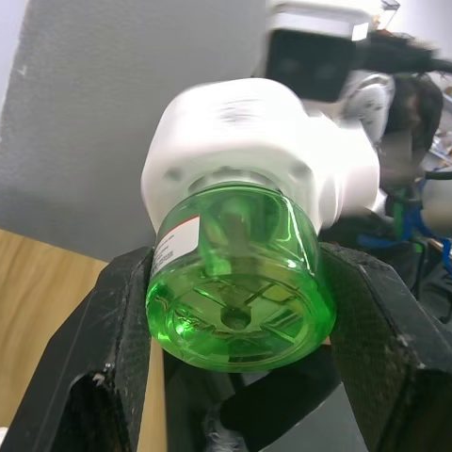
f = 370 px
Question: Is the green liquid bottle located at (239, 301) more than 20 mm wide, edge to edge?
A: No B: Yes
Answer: B

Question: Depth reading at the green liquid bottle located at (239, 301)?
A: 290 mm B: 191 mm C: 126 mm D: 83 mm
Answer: D

